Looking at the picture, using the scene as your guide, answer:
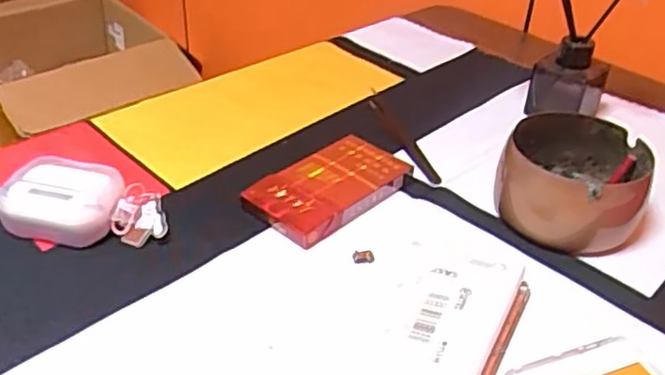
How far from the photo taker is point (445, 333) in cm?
32.3

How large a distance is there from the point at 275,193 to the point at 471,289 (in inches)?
5.22

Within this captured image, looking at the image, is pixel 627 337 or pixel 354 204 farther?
pixel 354 204

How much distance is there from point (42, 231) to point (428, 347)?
0.222 m

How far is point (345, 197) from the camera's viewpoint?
1.350 ft

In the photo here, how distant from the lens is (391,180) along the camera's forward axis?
0.436m

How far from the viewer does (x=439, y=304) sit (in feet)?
1.114

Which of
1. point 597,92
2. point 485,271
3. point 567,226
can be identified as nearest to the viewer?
point 485,271

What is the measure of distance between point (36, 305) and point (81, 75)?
699 mm

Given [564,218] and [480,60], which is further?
[480,60]

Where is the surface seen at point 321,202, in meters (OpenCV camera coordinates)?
(-0.006, 0.009, 0.407)

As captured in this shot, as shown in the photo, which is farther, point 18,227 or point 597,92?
point 597,92

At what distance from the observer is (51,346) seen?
0.324m

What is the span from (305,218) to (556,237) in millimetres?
148

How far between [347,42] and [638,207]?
1.029 feet

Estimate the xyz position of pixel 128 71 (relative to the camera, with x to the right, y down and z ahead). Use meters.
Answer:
(-0.304, -0.172, 1.013)

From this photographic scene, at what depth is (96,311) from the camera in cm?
34.2

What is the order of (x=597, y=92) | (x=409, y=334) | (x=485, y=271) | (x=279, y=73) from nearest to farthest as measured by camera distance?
(x=409, y=334) → (x=485, y=271) → (x=597, y=92) → (x=279, y=73)

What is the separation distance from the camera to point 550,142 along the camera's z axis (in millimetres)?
448

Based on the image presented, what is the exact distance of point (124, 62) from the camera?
3.315ft

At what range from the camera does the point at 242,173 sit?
463mm

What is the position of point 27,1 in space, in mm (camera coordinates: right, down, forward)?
(-519, -317, 1160)

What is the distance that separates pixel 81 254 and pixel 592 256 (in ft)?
0.964
